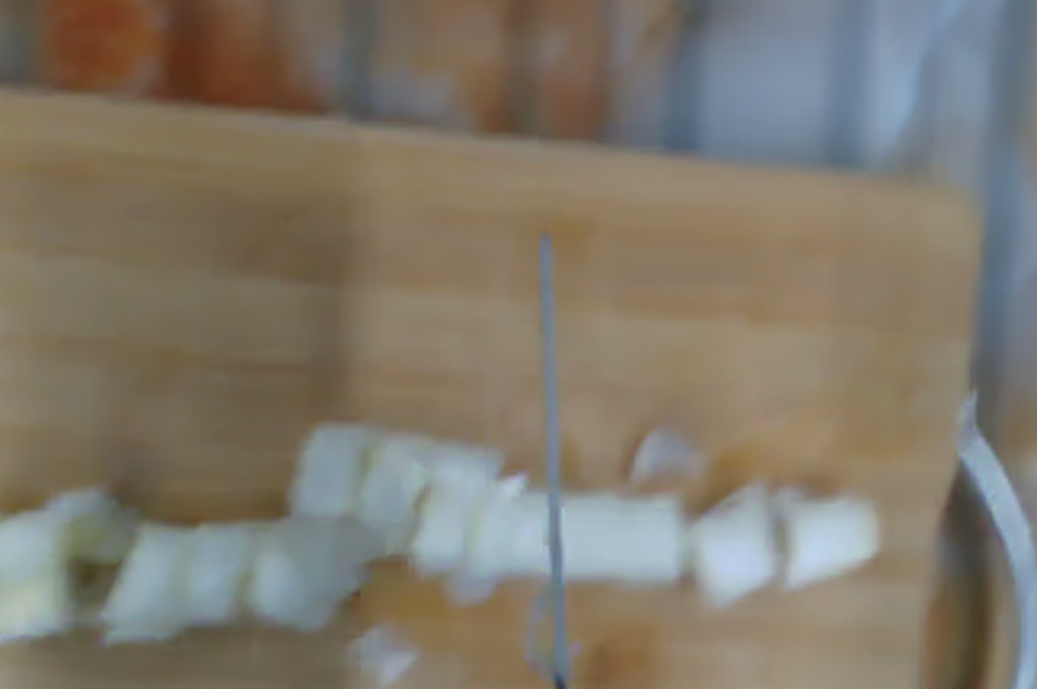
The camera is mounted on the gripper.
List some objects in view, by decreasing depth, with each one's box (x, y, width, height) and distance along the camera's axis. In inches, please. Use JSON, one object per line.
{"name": "white sliced vegetable piece", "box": [629, 427, 79, 58], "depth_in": 13.8}
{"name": "white sliced vegetable piece", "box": [772, 491, 109, 96], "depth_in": 13.5}
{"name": "white sliced vegetable piece", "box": [689, 485, 93, 124], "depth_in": 13.4}
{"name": "white sliced vegetable piece", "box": [469, 491, 217, 93], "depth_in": 13.4}
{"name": "white sliced vegetable piece", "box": [45, 488, 95, 77], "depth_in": 13.3}
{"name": "white sliced vegetable piece", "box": [185, 523, 83, 102], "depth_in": 13.1}
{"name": "white sliced vegetable piece", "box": [246, 517, 131, 115], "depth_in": 13.1}
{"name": "white sliced vegetable piece", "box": [287, 424, 90, 93], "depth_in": 13.1}
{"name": "white sliced vegetable piece", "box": [99, 523, 96, 121], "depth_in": 13.1}

